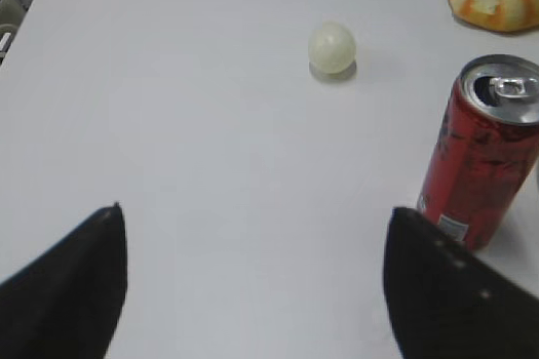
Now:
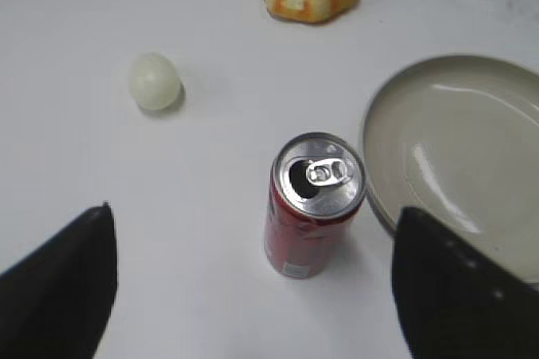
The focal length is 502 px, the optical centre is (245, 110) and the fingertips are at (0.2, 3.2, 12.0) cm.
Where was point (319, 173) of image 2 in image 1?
[508, 89]
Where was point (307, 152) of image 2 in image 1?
[497, 71]
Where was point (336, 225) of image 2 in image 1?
[522, 142]
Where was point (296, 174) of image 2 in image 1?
[482, 86]
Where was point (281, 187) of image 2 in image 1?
[465, 92]
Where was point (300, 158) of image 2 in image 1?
[488, 74]
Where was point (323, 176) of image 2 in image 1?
[513, 92]
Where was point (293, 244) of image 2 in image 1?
[459, 177]
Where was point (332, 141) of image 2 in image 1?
[526, 65]
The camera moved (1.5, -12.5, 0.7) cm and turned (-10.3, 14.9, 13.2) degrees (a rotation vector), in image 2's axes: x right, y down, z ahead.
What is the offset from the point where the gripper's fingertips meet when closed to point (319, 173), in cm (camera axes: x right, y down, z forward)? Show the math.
In image 1: (508, 89)
Lens distortion: small
Without the rotation = (508, 89) rotated by (10.3, -14.9, -13.2) degrees = (344, -39)
Disparity in y = -39 - 173 = -212 px
Pixels from centre = -39 - 110 = -149 px
Depth = (focal length * move down - pixels from centre * move ahead) / disparity = (502 * (-12.5) - (-149) * 0.7) / (-212) = (-6275 - (-104.3)) / (-212) = -6170.7 / (-212) = 29.1 cm
Right of the camera = (x - centre x) * depth / focal length = (319 - 245) * 29.1 / 502 = 4.3 cm
Down from the camera = (y - centre y) * depth / focal length = (173 - 110) * 29.1 / 502 = 3.7 cm
From the fingertips = (right, down, depth) - fingertips = (4.3, 3.7, 29.1) - (0.2, 3.2, 12.0) = (4.1, 0.5, 17.1) cm
Is that point where the fingertips would close? no
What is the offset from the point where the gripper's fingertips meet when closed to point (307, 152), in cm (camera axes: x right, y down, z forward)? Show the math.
In image 1: (497, 71)
Lens distortion: small
Without the rotation = (497, 71) rotated by (10.3, -14.9, -13.2) degrees = (332, -54)
Disparity in y = -54 - 152 = -206 px
Pixels from centre = -54 - 110 = -164 px
Depth = (focal length * move down - pixels from centre * move ahead) / disparity = (502 * (-12.5) - (-164) * 0.7) / (-206) = (-6275 - (-114.8)) / (-206) = -6160.2 / (-206) = 29.9 cm
Right of the camera = (x - centre x) * depth / focal length = (307 - 245) * 29.9 / 502 = 3.7 cm
Down from the camera = (y - centre y) * depth / focal length = (152 - 110) * 29.9 / 502 = 2.5 cm
From the fingertips = (right, down, depth) - fingertips = (3.7, 2.5, 29.9) - (0.2, 3.2, 12.0) = (3.5, -0.7, 17.9) cm
Is that point where the fingertips would close? no
